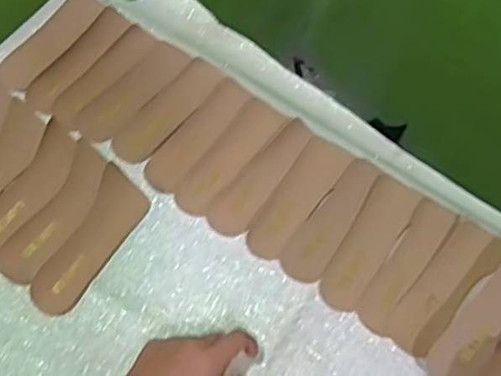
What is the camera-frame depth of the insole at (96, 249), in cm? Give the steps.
Edges: (131, 182), (46, 313)
Real span across the line of sight ≈ 14.8 cm
Span in pixels = sqrt((131 - 46)^2 + (313 - 182)^2) = 156 px
Focal length ≈ 650 px
Distance = focal length * real span / span in pixels = 650 * 14.8 / 156 = 61.7 cm
